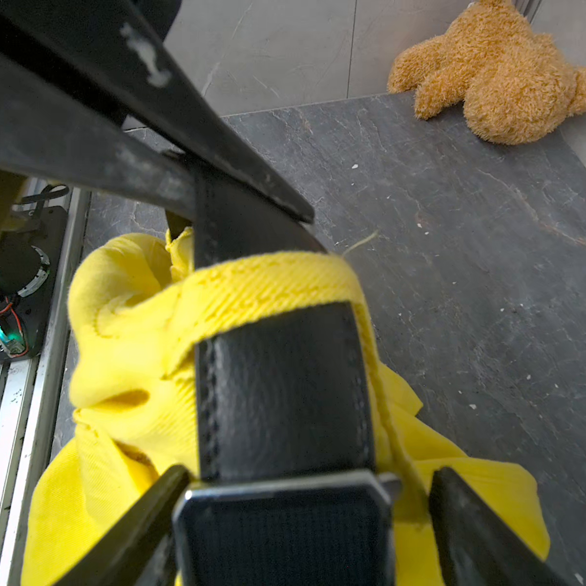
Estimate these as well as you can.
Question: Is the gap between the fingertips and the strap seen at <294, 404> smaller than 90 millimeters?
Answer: yes

